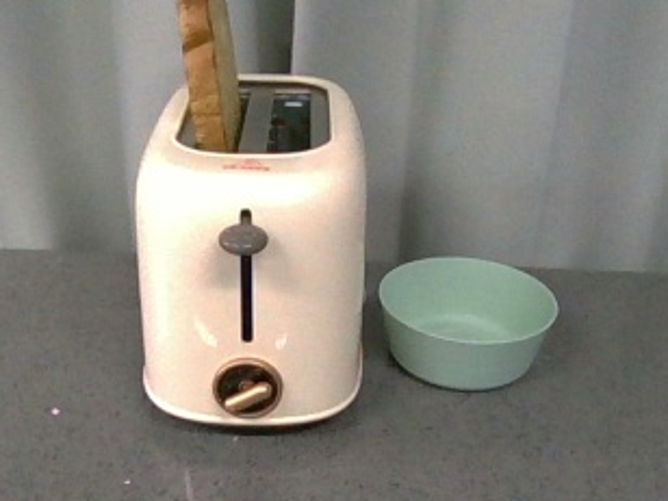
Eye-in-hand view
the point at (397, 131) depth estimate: 0.73 meters
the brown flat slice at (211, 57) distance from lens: 0.50 meters
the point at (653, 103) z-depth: 0.70 meters
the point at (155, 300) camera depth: 0.48 meters
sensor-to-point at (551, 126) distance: 0.69 meters
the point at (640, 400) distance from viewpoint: 0.57 meters
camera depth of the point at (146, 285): 0.48 meters
